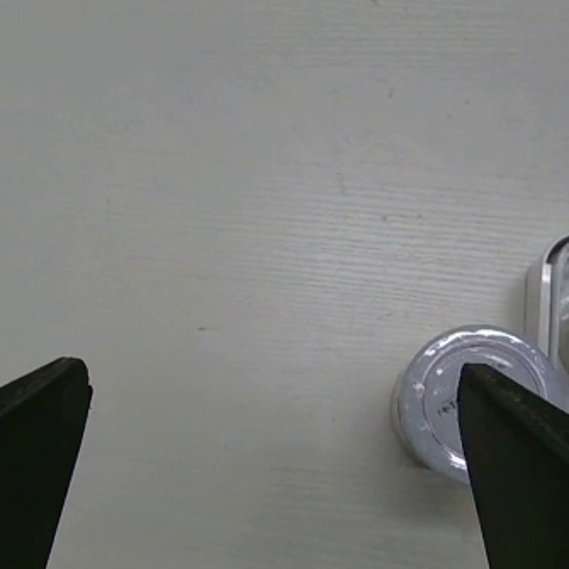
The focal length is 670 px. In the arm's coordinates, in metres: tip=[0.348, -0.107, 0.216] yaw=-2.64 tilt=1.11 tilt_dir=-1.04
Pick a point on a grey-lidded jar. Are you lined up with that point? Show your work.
Grey-lidded jar: pixel (439, 384)
Where the gripper would land if lowered vertically: (310, 420)
Gap right in the picture ~ 0.053 m
Gap up in the picture ~ 0.009 m
Picture right, in the arm's axes = (cos(yaw), sin(yaw)) = (cos(-2.64), sin(-2.64)) = (-0.877, -0.481)
Picture up, in the arm's axes = (-sin(yaw), cos(yaw)) = (0.481, -0.877)
Move = gap right * picture right + gap up * picture up = 0.053 * (-0.877, -0.481) + 0.009 * (0.481, -0.877) = (-0.042, -0.033) m
Target = tip + move = (0.348, -0.107) + (-0.042, -0.033) = (0.306, -0.140) m
Distance to move = sqrt((-0.042)**2 + (-0.033)**2) = 0.053 m
Lined up (within 0.02 m)? 0.053 >= 0.02, so no
